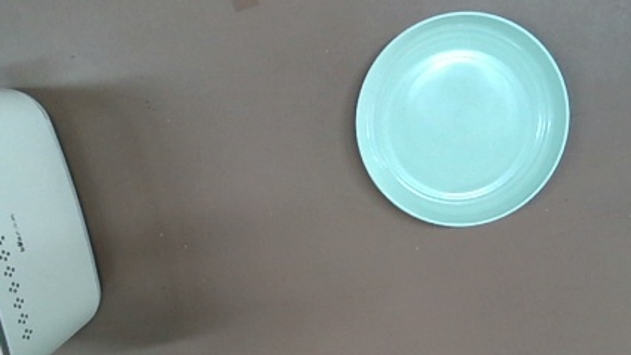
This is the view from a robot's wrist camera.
The plate near (465, 98) width?
[A] 374 mm [B] 198 mm [C] 105 mm [D] 56 mm

[B]

Tell me how far into the scene the plate near (465, 98) sits, measured from the camera.
[A] 1201 mm [B] 547 mm

[B]

